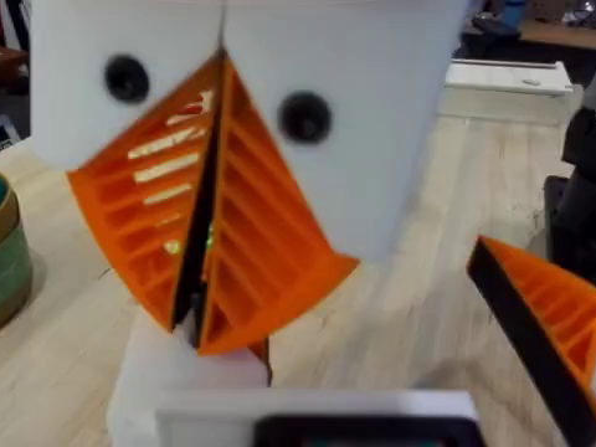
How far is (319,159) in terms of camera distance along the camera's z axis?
0.110 metres

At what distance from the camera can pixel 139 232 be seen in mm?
145

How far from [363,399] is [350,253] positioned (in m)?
0.042

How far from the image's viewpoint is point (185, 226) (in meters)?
0.138

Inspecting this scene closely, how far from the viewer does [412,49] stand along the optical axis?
0.097m

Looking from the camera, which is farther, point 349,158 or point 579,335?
point 579,335

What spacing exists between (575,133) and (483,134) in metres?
0.296

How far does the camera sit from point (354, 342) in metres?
0.362

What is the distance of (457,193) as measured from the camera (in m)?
0.545

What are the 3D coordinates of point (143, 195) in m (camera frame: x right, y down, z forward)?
(-0.048, -0.009, 0.138)

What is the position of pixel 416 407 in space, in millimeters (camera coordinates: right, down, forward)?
(22, 35, 88)

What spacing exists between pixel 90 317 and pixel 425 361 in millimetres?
275

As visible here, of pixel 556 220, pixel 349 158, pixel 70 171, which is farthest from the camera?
pixel 556 220

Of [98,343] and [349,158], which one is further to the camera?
[98,343]

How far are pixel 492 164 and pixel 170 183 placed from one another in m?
0.555

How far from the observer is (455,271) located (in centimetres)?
43.3

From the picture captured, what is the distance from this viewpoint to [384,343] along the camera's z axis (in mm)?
362

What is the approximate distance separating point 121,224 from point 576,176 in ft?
1.425

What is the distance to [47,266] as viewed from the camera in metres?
0.424

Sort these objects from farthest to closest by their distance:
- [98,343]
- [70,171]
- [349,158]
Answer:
[98,343]
[70,171]
[349,158]

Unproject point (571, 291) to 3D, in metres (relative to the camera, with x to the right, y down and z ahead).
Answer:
(0.101, 0.025, 0.176)

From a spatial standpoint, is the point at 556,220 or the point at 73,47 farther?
the point at 556,220

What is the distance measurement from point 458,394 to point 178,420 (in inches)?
2.36
